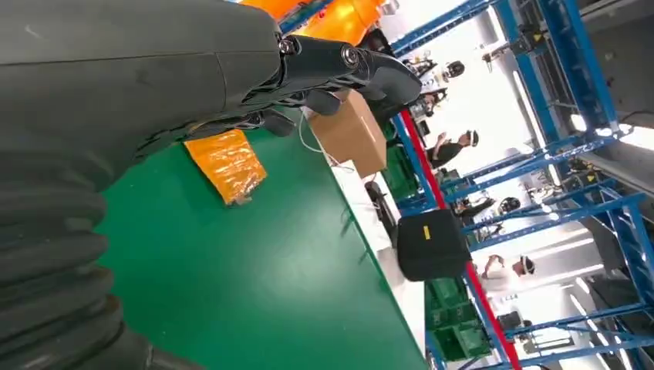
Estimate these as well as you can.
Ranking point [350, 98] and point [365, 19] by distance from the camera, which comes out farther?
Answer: point [350, 98]
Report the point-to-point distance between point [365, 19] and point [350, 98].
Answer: 37.0 centimeters
